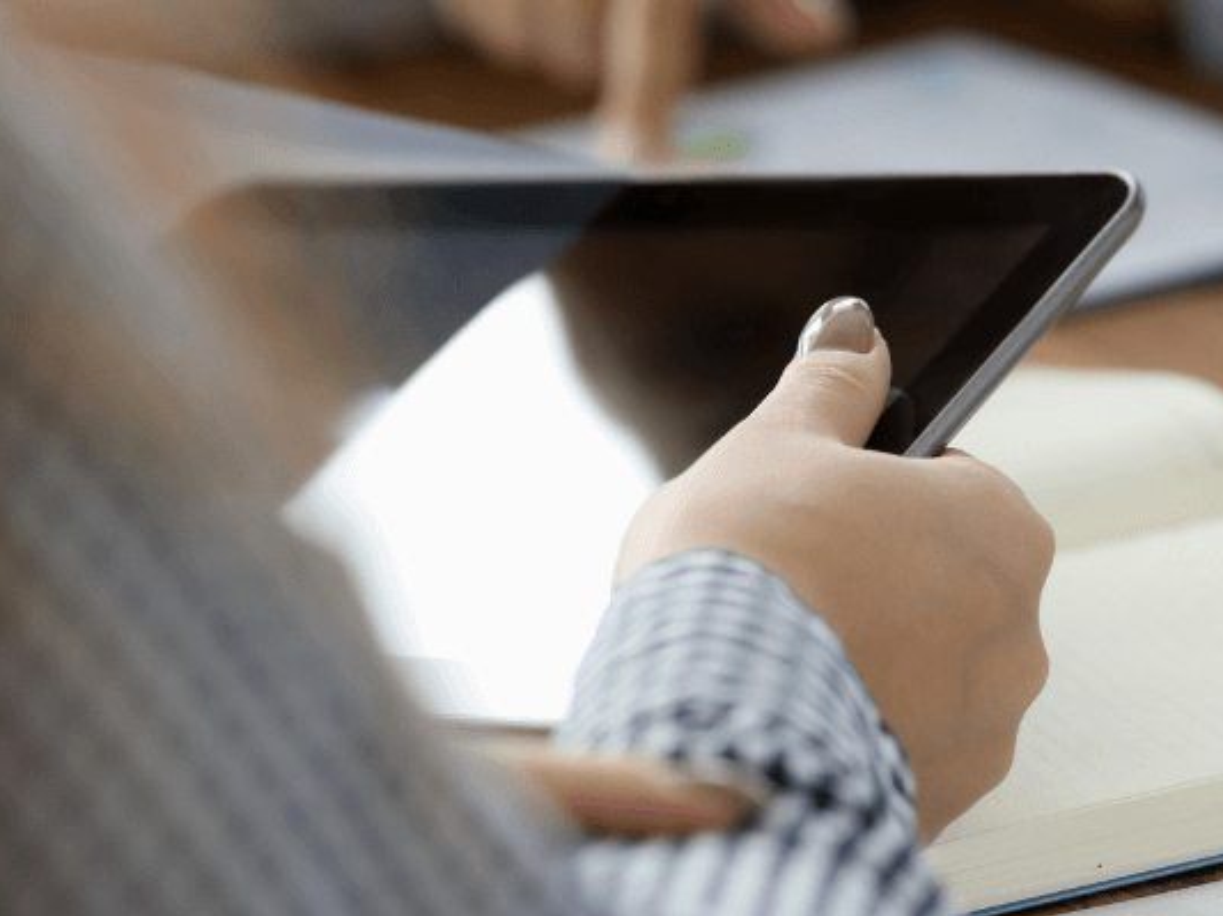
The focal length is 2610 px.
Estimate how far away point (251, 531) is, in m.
0.305
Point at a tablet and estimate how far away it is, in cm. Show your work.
Position in the image: (733, 283)
Edge pixels: (260, 200), (1086, 283)
Size in the image = sqrt((1086 - 260)^2 + (283 - 200)^2) = 830 px
True size ≈ 18.0 cm
Distance = focal length * true size / size in the image = 2610 * 18.0 / 830 = 56.6 cm
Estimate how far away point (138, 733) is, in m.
0.303
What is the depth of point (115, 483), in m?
0.298
